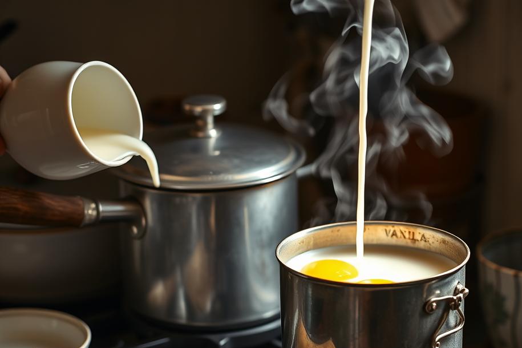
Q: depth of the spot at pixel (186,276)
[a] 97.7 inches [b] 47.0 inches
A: [b] 47.0 inches
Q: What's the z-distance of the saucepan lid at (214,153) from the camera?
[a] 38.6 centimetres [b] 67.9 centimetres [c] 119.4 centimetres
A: [c] 119.4 centimetres
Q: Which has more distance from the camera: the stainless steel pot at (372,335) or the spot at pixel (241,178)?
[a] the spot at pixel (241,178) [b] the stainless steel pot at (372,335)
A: [a] the spot at pixel (241,178)
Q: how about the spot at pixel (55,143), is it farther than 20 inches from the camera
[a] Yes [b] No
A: [a] Yes
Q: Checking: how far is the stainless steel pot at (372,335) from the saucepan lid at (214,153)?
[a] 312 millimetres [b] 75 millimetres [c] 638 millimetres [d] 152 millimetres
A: [a] 312 millimetres
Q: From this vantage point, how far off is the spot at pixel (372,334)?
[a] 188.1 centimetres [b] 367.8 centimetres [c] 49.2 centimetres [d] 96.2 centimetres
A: [d] 96.2 centimetres
